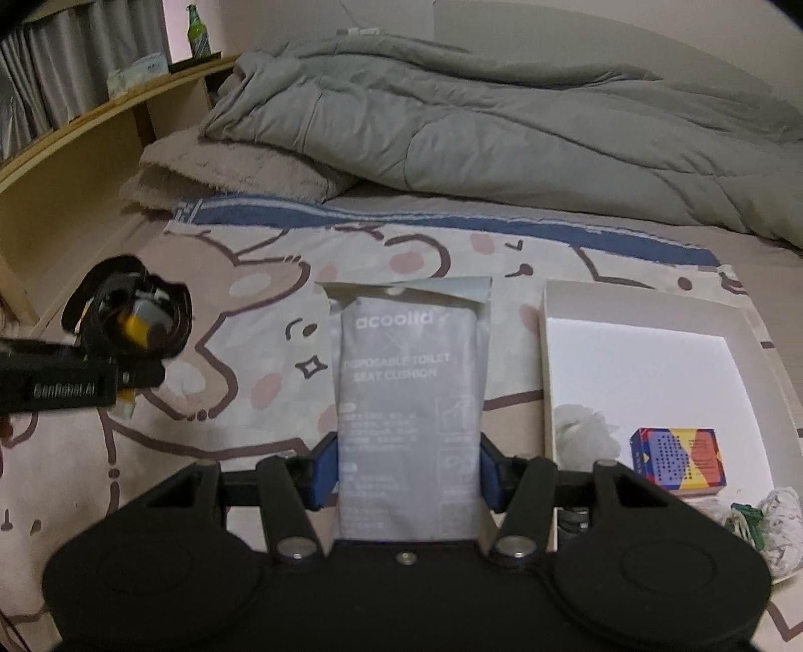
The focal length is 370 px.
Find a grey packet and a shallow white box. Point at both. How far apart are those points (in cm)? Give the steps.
Grey packet: at (408, 345), depth ≈ 12.8 cm
Shallow white box: at (648, 358), depth ≈ 34.7 cm
Offset in the image plane ≈ 26.0 cm
Depth offset = 34.7 − 12.8 = 21.9 cm
Straight-line distance = √(offset in the image plane² + depth offset²) = √(26.0² + 21.9²) = 34.0 cm
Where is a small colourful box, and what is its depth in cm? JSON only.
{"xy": [681, 460], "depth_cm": 24.4}
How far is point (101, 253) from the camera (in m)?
0.554
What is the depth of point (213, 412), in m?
0.342
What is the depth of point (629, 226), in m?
0.545
